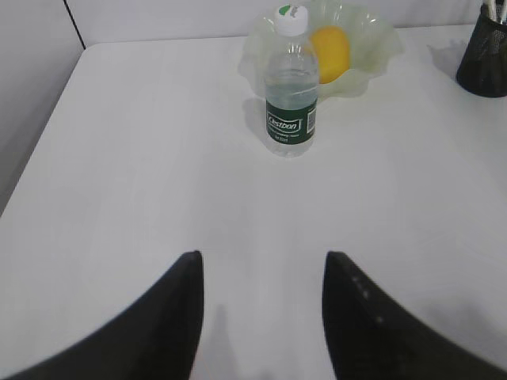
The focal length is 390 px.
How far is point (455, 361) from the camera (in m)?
0.066
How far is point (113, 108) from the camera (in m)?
0.553
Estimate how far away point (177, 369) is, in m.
0.090
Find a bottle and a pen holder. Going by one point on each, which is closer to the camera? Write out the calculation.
Bottle: at (291, 75), depth ≈ 39.7 cm
Pen holder: at (481, 74), depth ≈ 51.4 cm
Comparison: 39.7 < 51.4
Closer to the camera: bottle
